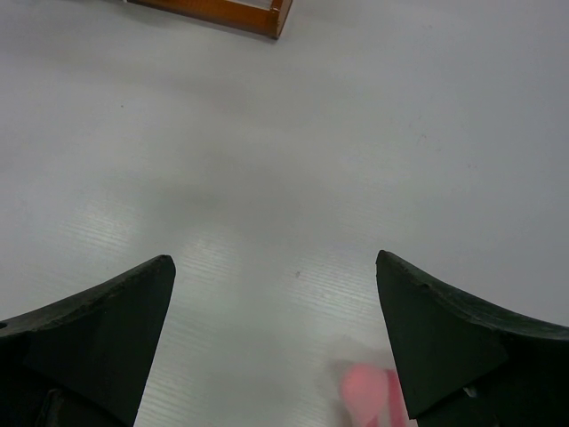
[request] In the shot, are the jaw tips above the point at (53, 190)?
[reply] no
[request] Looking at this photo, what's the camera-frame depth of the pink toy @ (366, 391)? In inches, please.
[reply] 10.1
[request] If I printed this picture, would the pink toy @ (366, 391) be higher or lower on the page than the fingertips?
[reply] lower
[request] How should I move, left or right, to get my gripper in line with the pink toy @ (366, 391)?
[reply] right
